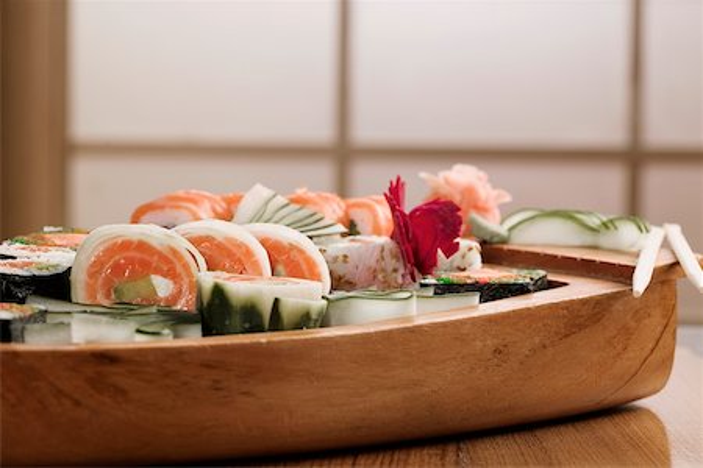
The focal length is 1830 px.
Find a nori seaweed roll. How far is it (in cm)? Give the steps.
Location: (489, 283)
Endpoints: (421, 284), (547, 281)
Span in the image = sqrt((547 - 421)**2 + (284 - 281)**2) = 126 px
Actual span ~ 5.1 cm
Distance from the camera = focal length * actual span / span in the image = 1830 * 5.1 / 126 = 74.1 cm
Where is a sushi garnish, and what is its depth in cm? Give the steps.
Location: (424, 230)
Endpoints: (397, 178), (436, 264)
Span in the image = sqrt((436 - 397)**2 + (264 - 178)**2) = 94 px
Actual span ~ 4.0 cm
Distance from the camera = focal length * actual span / span in the image = 1830 * 4.0 / 94 = 77.9 cm
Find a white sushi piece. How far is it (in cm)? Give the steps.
Location: (250, 300)
Endpoints: (199, 306), (321, 294)
Span in the image = sqrt((321 - 199)**2 + (306 - 294)**2) = 123 px
Actual span ~ 4.3 cm
Distance from the camera = focal length * actual span / span in the image = 1830 * 4.3 / 123 = 64.0 cm
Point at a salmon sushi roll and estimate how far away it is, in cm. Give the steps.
Location: (136, 267)
Endpoints: (74, 265), (205, 269)
Span in the image = sqrt((205 - 74)**2 + (269 - 265)**2) = 131 px
Actual span ~ 4.9 cm
Distance from the camera = focal length * actual span / span in the image = 1830 * 4.9 / 131 = 68.5 cm
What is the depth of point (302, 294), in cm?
65.8
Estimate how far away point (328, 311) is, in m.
0.669
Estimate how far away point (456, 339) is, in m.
0.667
